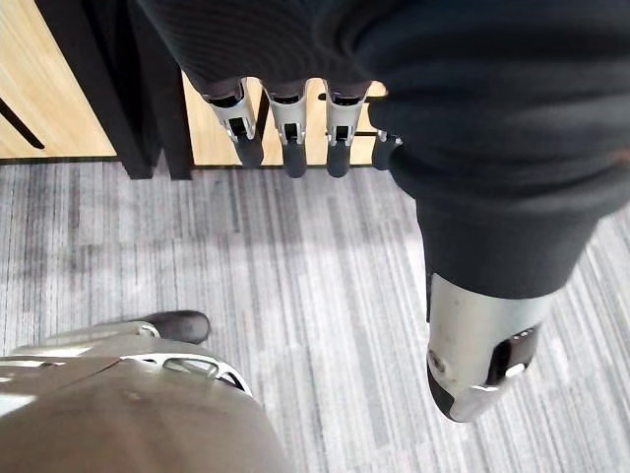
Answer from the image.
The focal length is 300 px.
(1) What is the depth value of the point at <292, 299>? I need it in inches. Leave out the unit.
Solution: 24.6
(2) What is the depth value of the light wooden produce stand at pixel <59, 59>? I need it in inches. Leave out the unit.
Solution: 13.5
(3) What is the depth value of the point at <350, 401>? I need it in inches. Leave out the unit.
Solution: 23.7
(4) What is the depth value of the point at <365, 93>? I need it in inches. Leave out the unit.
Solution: 4.9
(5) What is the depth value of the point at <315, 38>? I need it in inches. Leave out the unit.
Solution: 2.6
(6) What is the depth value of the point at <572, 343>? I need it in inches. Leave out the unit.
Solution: 30.6
